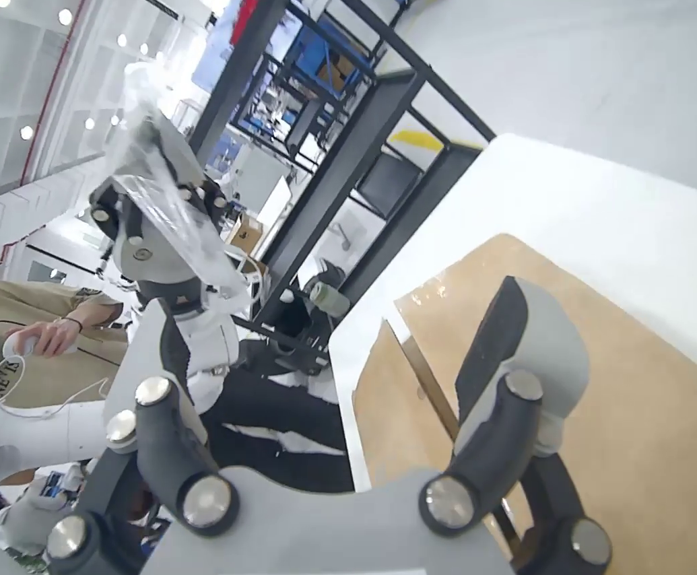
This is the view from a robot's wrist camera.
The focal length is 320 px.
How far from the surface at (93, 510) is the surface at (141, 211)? 183 mm
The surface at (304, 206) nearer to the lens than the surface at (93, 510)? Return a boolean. false
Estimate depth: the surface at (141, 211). 201 mm
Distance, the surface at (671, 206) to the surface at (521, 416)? 415 mm
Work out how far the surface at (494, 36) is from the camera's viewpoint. 1705 mm
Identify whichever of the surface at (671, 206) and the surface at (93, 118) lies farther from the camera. the surface at (93, 118)
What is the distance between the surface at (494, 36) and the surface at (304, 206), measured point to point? 1684 mm
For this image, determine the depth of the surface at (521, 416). 72 mm
